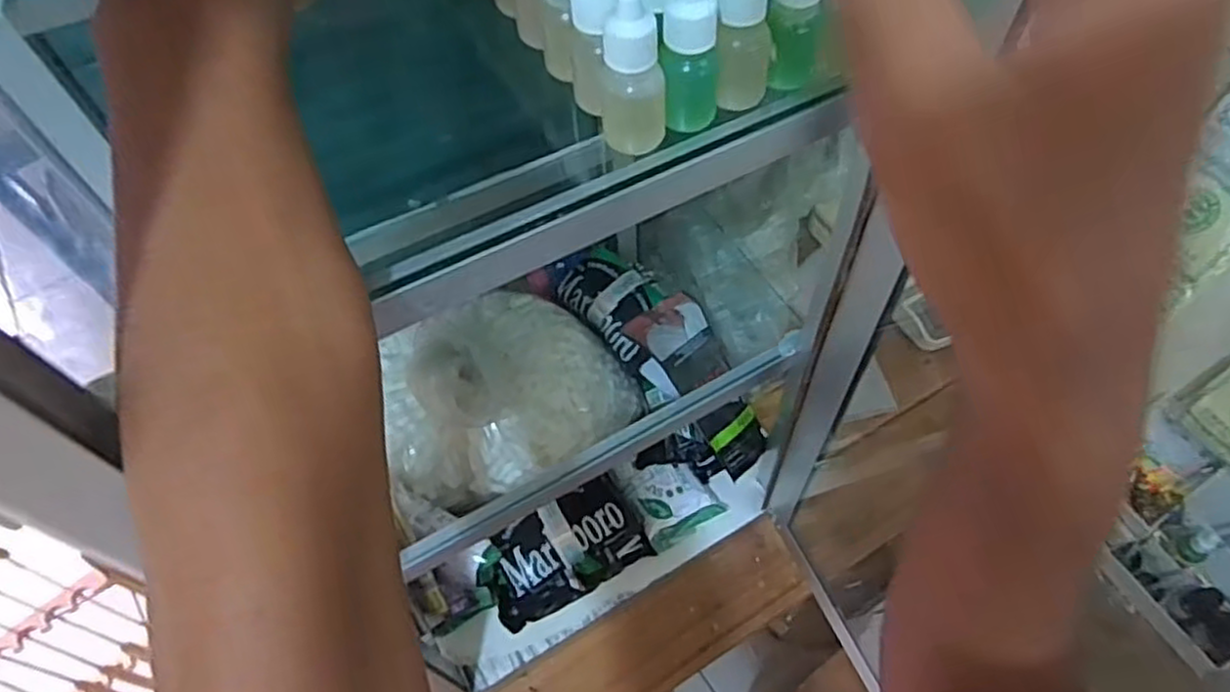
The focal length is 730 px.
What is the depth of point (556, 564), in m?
0.566
